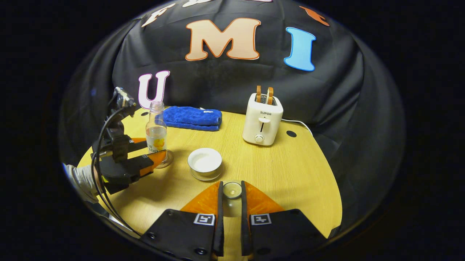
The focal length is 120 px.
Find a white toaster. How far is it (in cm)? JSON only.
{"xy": [263, 114], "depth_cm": 36.6}
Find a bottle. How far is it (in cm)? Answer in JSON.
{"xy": [155, 126], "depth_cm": 23.2}
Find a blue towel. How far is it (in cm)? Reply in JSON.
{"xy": [181, 117], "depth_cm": 54.2}
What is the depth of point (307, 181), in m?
0.284
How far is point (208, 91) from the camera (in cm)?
63.0
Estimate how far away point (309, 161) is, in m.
0.362
